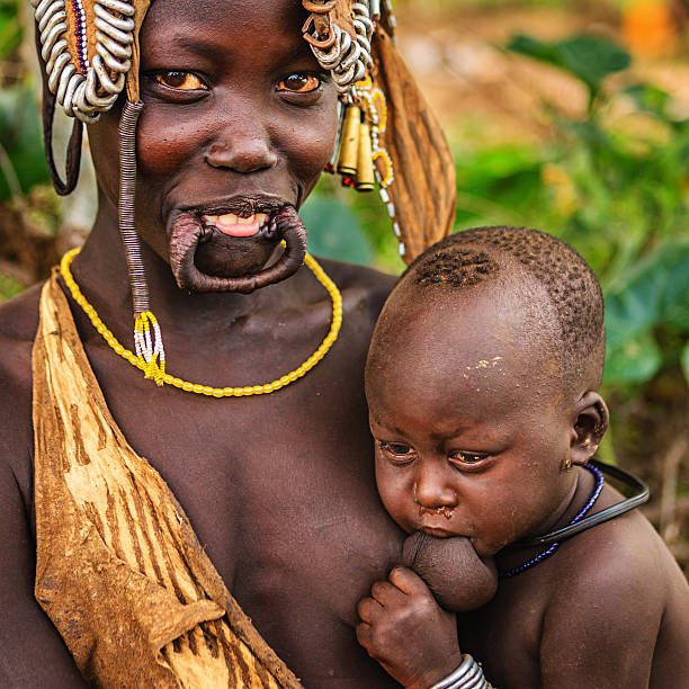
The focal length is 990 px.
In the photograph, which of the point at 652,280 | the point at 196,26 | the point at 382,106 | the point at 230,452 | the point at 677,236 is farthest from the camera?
the point at 677,236

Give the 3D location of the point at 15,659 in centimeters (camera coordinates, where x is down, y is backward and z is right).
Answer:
(46, -146, -49)

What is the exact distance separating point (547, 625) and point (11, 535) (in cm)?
90

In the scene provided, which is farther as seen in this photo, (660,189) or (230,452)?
(660,189)

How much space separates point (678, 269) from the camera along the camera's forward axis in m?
3.24

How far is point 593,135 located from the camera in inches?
150

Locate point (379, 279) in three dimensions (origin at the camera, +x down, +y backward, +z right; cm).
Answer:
(-14, -209, 8)

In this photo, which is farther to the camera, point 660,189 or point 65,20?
point 660,189

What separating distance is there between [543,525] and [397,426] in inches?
14.3

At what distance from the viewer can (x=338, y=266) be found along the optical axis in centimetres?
212

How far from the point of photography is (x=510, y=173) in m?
4.43

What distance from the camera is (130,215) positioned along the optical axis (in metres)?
1.57

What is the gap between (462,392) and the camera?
1588mm

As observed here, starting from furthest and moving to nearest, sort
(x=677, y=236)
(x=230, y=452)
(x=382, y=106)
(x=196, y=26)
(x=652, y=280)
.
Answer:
1. (x=677, y=236)
2. (x=652, y=280)
3. (x=382, y=106)
4. (x=230, y=452)
5. (x=196, y=26)

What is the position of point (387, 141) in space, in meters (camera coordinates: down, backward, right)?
(-0.44, -2.13, 0.09)

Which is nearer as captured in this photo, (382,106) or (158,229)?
(158,229)

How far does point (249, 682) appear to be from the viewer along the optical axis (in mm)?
1525

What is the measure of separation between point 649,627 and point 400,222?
972 mm

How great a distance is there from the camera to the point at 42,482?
1528 millimetres

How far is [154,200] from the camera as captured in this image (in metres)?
1.57

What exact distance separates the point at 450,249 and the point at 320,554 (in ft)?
1.88

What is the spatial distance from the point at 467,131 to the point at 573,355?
5.52 meters

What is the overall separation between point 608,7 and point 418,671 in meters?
10.1
